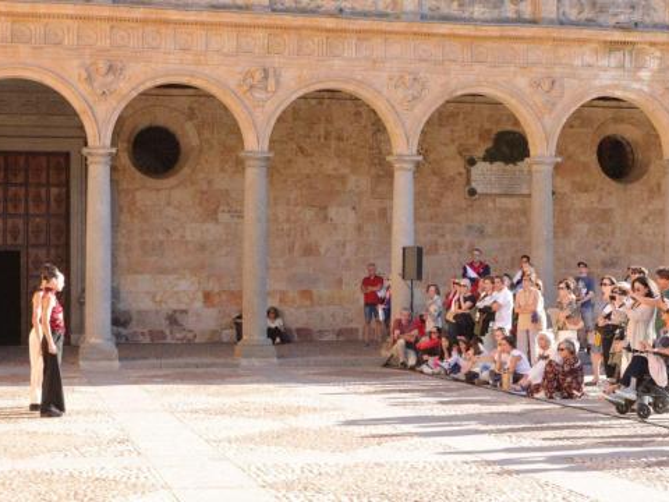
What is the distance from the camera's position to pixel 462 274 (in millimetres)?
25591

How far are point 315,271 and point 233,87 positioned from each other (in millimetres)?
5303

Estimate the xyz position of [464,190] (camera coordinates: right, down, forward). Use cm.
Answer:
(254, -118, 2659)

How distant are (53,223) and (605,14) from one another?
10542mm

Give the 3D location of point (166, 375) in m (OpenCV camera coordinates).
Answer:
(-2.47, 1.83, 19.96)

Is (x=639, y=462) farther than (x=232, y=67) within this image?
No

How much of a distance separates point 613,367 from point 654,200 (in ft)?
38.1

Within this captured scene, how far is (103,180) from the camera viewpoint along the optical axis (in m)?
21.3

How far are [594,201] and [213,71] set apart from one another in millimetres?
9347

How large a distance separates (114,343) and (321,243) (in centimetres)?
496

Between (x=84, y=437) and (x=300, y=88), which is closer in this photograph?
(x=84, y=437)

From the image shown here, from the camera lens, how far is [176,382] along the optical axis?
18836mm

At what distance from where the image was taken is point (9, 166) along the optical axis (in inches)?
976

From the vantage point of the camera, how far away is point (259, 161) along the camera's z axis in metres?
21.9

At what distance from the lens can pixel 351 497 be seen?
33.0 feet

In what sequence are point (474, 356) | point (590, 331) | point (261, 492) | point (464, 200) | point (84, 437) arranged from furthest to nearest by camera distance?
point (464, 200) > point (590, 331) > point (474, 356) > point (84, 437) > point (261, 492)

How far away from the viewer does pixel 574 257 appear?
27.2 m

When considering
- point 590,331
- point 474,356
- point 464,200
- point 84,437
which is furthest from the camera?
point 464,200

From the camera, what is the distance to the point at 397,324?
854 inches

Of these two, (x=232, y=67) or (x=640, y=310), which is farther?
(x=232, y=67)

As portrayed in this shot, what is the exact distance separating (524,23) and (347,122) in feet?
14.7

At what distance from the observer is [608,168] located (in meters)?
27.7

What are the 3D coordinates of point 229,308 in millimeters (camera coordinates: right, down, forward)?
(-1963, 1079, 25370)
